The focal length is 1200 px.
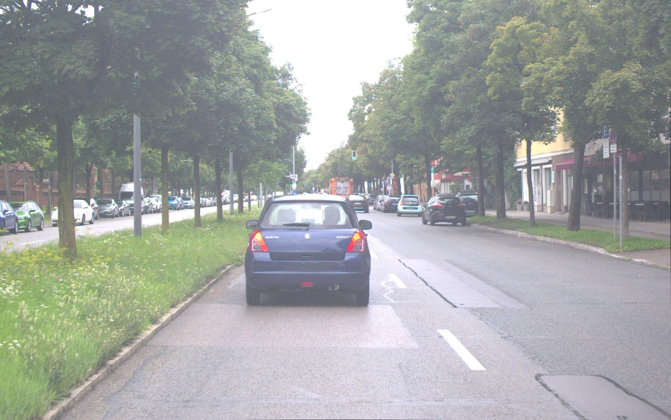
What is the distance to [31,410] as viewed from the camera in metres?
7.06

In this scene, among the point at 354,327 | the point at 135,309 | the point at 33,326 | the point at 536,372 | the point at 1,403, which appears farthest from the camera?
the point at 354,327

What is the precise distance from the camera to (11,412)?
6.79 m

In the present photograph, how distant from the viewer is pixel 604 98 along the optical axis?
3116 cm

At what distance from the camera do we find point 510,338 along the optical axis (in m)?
12.7

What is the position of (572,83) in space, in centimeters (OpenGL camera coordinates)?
(648, 329, -3248)

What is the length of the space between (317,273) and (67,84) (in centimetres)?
680

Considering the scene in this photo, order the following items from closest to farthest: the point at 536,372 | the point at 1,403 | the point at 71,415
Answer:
the point at 1,403
the point at 71,415
the point at 536,372

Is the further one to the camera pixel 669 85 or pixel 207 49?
pixel 669 85

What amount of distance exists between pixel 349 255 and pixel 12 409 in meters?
8.46

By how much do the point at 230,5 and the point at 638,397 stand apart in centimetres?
1213

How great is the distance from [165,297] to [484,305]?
477 centimetres

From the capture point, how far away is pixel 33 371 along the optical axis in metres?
7.87

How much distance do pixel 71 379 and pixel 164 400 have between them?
0.78 meters

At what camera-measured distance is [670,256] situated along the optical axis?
28056 millimetres

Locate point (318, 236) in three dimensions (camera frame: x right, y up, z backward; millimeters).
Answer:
(-193, -391, -15183)

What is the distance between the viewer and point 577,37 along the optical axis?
125 ft

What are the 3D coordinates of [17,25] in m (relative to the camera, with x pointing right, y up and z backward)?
(-5.10, 2.89, -19.36)

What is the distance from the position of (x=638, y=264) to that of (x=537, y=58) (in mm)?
15298

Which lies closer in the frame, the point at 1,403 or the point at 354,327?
the point at 1,403

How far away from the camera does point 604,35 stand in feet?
106

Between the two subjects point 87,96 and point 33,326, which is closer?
point 33,326

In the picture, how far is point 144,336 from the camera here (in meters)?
11.4
